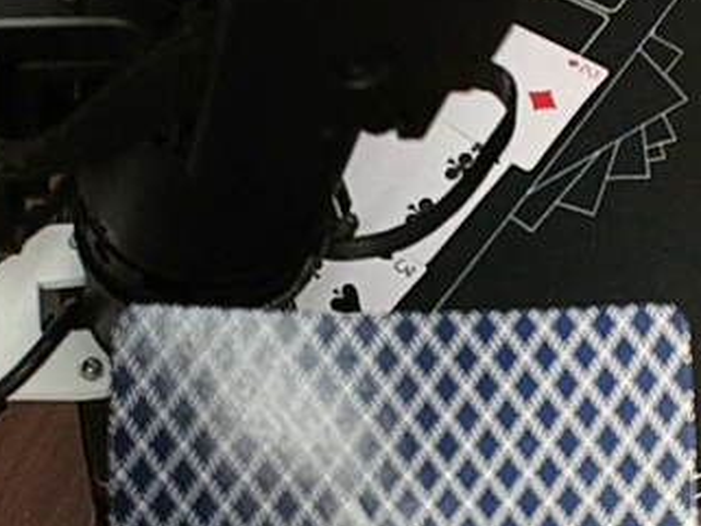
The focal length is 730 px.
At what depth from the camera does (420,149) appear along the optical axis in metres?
0.317

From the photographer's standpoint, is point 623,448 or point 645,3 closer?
point 623,448

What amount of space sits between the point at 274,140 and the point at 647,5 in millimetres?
283

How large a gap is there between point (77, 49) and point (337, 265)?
0.222 meters

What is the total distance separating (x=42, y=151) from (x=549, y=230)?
9.00 inches

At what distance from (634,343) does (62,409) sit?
1.049 feet

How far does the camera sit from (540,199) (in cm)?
29.3

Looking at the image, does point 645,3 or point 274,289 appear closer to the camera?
point 274,289

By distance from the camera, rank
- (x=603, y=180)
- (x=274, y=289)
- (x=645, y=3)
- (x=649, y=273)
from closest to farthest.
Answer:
1. (x=274, y=289)
2. (x=649, y=273)
3. (x=603, y=180)
4. (x=645, y=3)

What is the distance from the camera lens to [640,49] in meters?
0.303

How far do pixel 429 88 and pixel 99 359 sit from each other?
0.409 feet

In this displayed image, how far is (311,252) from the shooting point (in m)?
0.159

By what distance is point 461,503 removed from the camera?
0.068 meters

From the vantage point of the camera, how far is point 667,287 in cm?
26.3

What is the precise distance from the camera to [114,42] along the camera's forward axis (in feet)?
0.302

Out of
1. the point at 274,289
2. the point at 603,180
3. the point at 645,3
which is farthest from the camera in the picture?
the point at 645,3

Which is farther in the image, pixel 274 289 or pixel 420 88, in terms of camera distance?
pixel 274 289

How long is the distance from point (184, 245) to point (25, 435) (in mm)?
255

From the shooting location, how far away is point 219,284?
0.148 m

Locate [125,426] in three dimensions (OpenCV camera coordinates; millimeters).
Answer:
(-23, 16, 71)

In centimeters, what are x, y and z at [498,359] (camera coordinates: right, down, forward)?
(1.5, 1.0, 7.1)

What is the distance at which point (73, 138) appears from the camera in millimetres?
92

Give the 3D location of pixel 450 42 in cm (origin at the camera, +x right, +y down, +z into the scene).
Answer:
(1.1, -2.5, 7.9)
